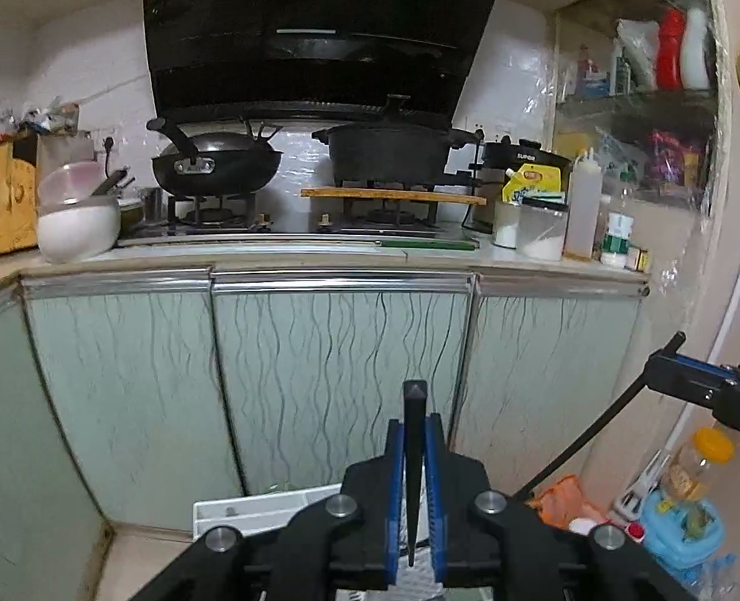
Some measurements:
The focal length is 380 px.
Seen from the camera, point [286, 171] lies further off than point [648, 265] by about forty-one centimetres.
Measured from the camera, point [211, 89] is ninety centimetres away.
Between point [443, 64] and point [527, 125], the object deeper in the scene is point [527, 125].
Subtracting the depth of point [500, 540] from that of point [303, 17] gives seventy centimetres.
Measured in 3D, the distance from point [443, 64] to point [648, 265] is seventy-three centimetres.
